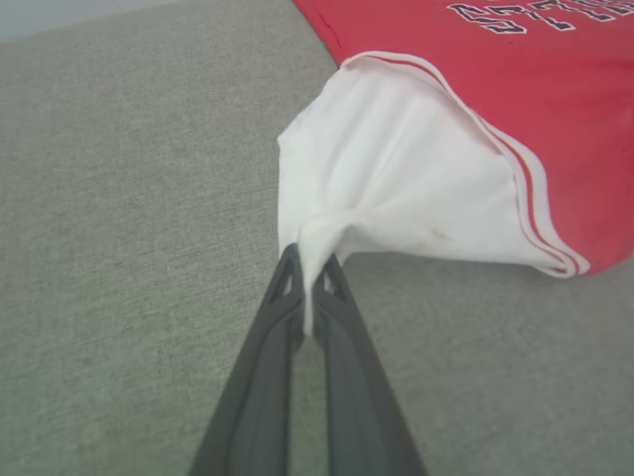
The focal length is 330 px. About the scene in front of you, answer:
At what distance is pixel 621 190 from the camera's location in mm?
144

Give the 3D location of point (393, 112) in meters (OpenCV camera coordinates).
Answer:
(0.038, -0.063, 0.159)

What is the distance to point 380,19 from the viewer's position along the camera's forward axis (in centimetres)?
22.9

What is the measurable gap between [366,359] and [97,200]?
163 millimetres

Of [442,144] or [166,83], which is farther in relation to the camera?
[166,83]

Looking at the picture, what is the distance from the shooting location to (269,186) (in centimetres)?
16.3

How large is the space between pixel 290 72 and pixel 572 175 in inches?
6.74

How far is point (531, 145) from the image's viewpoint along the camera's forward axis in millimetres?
151

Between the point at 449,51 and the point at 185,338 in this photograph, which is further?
the point at 449,51

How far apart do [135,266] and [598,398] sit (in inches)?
7.87

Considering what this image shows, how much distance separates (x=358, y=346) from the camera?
0.07 metres

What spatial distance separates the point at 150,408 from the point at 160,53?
0.23 meters

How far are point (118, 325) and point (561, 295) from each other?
18.9 cm

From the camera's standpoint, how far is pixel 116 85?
215 mm

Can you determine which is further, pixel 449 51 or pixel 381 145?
pixel 449 51

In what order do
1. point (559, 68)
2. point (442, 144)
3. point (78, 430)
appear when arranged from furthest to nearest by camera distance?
point (559, 68), point (442, 144), point (78, 430)

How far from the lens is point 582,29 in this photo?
0.21 m

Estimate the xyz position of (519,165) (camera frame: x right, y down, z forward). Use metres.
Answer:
(0.090, -0.032, 0.139)

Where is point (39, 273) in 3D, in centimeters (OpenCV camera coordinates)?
(-12.7, 1.6, 14.8)

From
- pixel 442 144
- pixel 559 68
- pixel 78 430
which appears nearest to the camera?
pixel 78 430

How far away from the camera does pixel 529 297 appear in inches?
5.34

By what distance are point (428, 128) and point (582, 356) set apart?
11.8 centimetres

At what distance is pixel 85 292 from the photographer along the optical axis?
0.466ft
